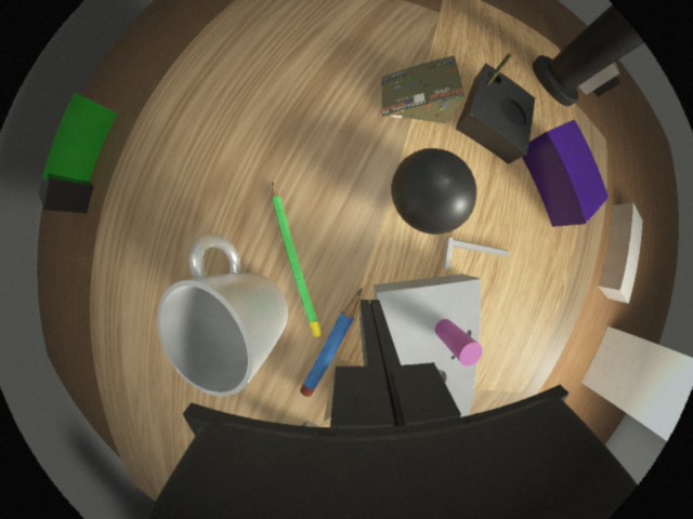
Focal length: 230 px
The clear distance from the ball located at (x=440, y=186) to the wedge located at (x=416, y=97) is 5.1 cm.
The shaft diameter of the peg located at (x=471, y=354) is 1.6 cm.
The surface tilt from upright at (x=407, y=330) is 90 degrees.
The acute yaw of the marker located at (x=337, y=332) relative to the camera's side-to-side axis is 64 degrees.
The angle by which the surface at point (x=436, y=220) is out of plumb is 38 degrees.
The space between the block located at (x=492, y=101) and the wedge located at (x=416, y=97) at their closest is 1.1 cm.
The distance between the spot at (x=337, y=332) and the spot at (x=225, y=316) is 11.4 cm.
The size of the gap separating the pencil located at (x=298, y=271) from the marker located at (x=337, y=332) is 0.6 cm.
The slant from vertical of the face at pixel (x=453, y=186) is 82 degrees.
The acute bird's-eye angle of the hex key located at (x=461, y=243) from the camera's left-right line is 8 degrees.
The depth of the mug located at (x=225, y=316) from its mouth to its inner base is 8.6 cm.
